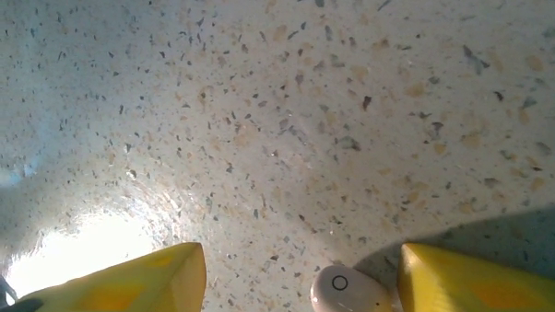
What's the spacing between the jaw tips and the pale pink earbud? Answer in centimetres. Leave out the unit.
1.7
